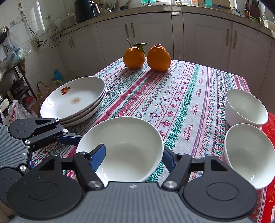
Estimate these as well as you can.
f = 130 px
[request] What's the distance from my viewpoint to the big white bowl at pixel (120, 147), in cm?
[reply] about 17.6 centimeters
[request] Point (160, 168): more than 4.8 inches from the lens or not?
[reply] yes
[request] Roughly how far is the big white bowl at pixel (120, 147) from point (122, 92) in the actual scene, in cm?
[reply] about 20.1 centimeters
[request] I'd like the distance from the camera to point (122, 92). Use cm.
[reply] about 34.3 centimeters
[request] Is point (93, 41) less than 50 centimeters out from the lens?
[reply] no
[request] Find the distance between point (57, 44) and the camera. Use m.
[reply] about 1.358 meters
